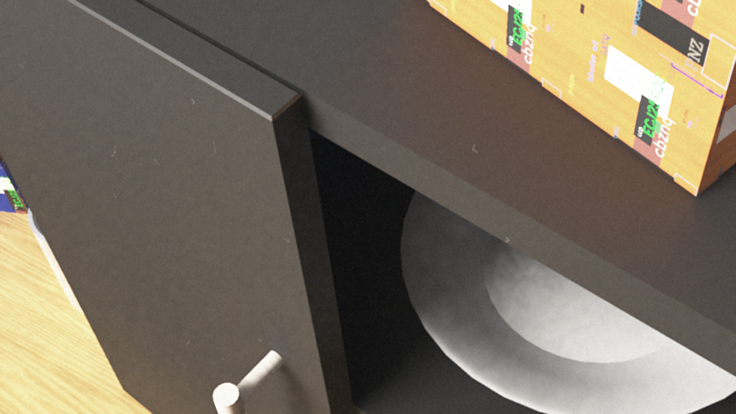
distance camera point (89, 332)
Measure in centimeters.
It's 77 centimeters away.
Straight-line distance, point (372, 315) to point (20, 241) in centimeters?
Roughly 43 centimeters.
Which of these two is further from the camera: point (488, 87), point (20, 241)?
Point (20, 241).
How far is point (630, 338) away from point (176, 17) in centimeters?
My estimate is 26 centimeters.
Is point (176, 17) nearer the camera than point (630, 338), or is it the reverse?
That's point (176, 17).
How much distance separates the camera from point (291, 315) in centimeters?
Point (291, 315) sits about 41 centimeters away.
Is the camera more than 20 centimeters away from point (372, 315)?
Yep
